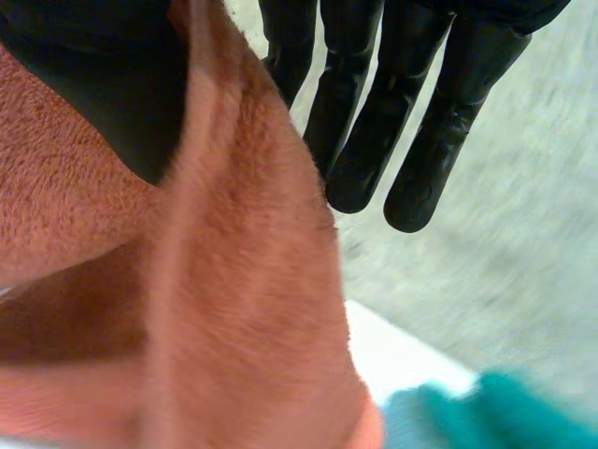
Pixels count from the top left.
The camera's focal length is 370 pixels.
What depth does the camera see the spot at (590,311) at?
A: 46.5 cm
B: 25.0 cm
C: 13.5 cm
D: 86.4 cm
A: 46.5 cm
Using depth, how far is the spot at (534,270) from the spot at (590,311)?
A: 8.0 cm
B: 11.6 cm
A: 8.0 cm
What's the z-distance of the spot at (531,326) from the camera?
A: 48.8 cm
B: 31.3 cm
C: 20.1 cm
A: 48.8 cm
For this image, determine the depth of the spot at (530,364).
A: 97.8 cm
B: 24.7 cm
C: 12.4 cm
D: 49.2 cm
D: 49.2 cm
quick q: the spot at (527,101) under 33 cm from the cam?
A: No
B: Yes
A: No
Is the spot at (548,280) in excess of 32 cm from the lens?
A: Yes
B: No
A: Yes
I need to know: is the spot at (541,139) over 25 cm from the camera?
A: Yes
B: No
A: Yes
